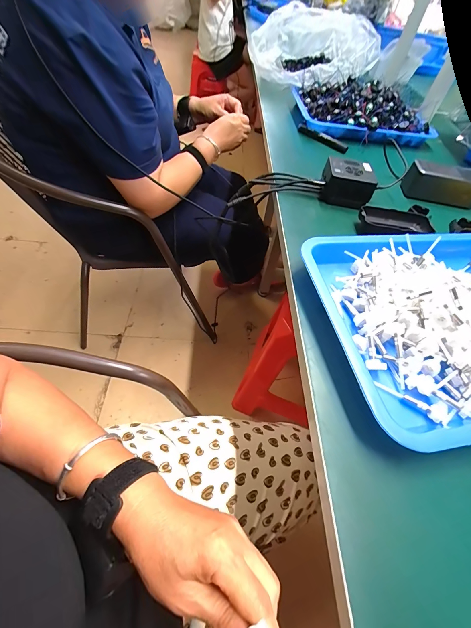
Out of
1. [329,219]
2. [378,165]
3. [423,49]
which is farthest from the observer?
[423,49]

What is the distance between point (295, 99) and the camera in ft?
2.428

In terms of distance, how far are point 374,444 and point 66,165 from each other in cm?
74.4

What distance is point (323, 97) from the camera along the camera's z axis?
73.8 cm

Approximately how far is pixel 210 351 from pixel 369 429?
87.6cm

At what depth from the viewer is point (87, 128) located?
0.491 m

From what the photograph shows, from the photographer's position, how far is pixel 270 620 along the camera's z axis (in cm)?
18.4

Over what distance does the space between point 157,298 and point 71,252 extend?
23.19 inches

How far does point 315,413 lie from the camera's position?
259mm

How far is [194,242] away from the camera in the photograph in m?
0.758

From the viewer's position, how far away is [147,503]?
0.225m

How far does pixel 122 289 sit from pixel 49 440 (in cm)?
114.4

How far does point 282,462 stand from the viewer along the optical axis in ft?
1.492

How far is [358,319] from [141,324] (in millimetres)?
1029

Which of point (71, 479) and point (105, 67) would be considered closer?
point (71, 479)

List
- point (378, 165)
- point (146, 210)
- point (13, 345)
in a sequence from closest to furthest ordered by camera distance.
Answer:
point (13, 345) → point (378, 165) → point (146, 210)

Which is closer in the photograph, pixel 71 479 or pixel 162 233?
pixel 71 479

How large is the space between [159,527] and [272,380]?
2.055 feet

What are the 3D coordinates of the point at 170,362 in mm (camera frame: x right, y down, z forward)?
(-250, 187, 1082)

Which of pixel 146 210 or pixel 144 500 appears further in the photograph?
pixel 146 210

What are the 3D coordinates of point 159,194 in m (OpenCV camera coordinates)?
(-0.171, -0.269, 0.634)

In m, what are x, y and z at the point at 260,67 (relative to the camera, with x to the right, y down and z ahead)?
(0.079, -0.776, 0.888)

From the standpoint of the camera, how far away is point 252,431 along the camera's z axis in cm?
47.9
